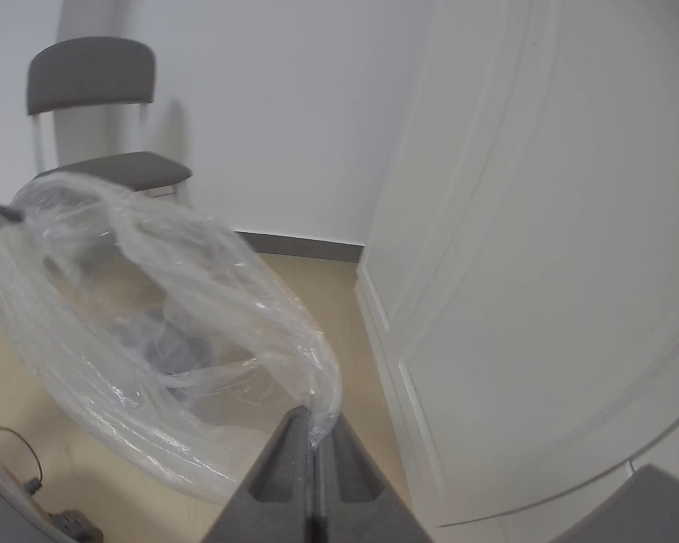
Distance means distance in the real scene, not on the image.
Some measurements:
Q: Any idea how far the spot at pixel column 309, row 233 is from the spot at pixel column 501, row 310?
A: 83.6cm.
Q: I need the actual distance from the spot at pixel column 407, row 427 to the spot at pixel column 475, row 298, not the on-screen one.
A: 31.8cm.
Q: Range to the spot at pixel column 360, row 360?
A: 68.8cm.
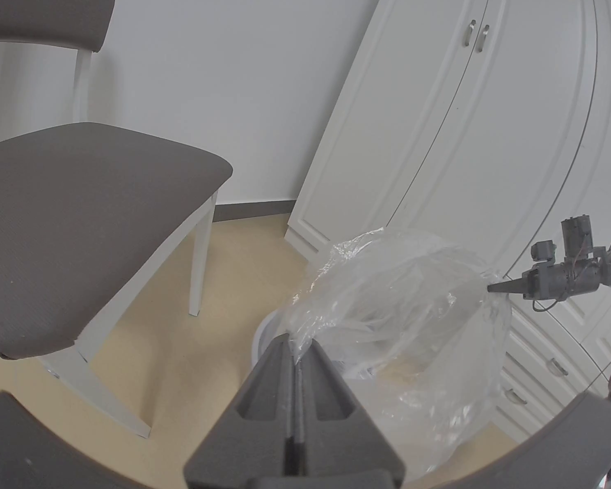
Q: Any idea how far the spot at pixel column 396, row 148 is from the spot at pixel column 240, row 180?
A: 65.2cm.
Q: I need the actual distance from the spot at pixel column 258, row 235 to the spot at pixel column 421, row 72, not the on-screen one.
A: 92.9cm.
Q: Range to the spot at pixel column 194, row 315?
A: 54.0cm.
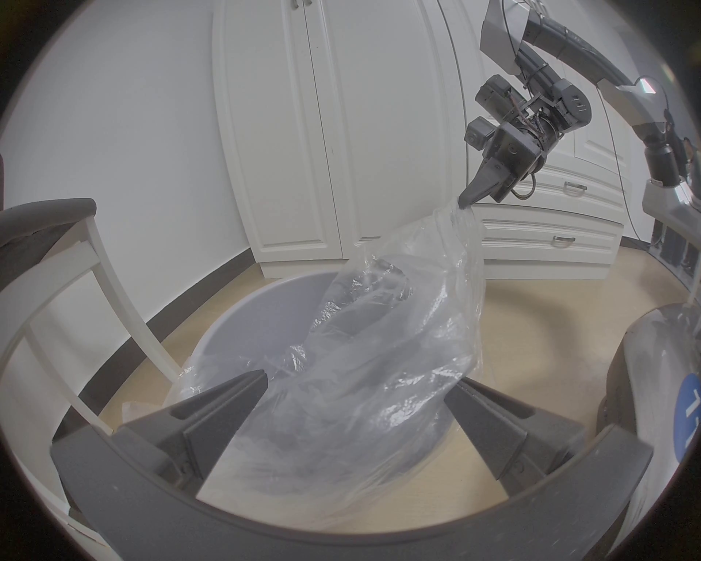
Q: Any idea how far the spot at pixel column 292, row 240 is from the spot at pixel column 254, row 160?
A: 32.3cm.
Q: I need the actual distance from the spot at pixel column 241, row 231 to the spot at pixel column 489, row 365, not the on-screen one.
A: 114.2cm.
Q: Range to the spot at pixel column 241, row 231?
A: 90.7cm.
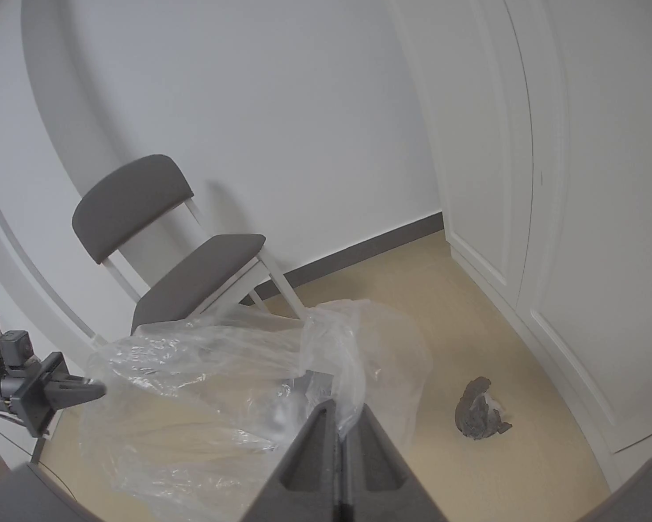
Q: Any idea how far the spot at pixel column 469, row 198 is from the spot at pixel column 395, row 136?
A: 41.7cm.
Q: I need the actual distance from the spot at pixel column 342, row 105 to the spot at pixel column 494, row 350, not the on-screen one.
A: 90.7cm.
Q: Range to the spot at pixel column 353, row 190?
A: 89.3cm.
